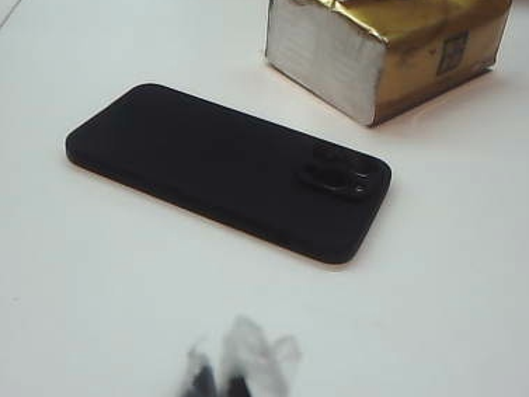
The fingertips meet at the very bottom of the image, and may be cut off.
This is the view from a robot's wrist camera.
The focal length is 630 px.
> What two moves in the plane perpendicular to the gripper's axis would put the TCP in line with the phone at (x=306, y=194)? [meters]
You'd move 0.020 m right and 0.096 m down.
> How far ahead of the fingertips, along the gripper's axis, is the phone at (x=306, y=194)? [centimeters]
Roughly 19.6 cm.
